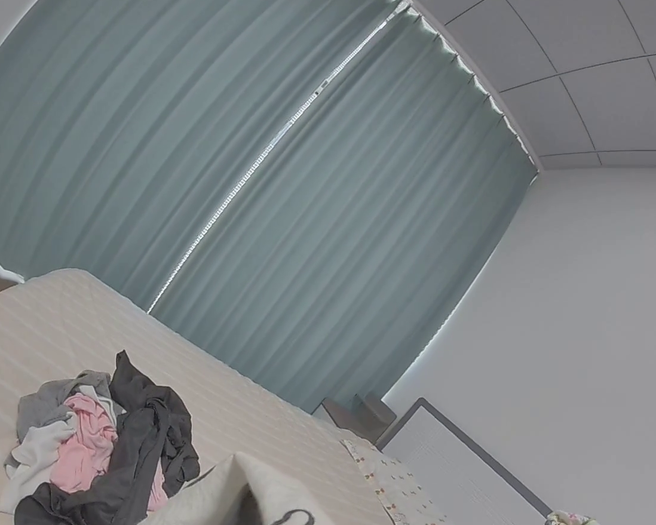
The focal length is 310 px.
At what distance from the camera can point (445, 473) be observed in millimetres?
1337

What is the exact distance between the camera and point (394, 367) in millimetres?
2110

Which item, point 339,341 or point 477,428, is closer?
point 477,428

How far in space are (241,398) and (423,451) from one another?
1110mm

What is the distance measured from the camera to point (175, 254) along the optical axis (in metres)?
1.509

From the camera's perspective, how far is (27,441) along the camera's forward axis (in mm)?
266

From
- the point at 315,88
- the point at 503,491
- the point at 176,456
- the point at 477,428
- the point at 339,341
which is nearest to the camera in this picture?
the point at 176,456

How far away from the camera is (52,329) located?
0.613 meters

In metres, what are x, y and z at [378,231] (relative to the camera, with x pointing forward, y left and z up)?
(1.918, -0.307, 0.191)

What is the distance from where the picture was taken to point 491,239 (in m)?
2.270

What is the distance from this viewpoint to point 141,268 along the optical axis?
1.449 m

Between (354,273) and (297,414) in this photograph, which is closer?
(297,414)

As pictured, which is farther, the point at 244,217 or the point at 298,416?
the point at 244,217

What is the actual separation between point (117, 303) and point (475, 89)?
8.568 ft

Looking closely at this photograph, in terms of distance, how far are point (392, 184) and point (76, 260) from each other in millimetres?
1866

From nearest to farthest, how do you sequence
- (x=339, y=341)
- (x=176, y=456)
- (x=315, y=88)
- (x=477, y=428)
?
1. (x=176, y=456)
2. (x=477, y=428)
3. (x=315, y=88)
4. (x=339, y=341)

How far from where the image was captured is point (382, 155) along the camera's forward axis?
73.60 inches

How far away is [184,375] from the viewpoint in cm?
95.8

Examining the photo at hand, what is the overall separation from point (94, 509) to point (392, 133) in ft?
6.882

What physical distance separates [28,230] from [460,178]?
2670mm

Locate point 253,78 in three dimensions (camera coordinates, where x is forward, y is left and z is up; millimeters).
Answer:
(1558, 366, 1014)

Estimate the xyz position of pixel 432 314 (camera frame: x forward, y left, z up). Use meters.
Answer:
(2.151, -0.742, -0.348)

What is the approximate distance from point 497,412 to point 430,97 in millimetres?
1915
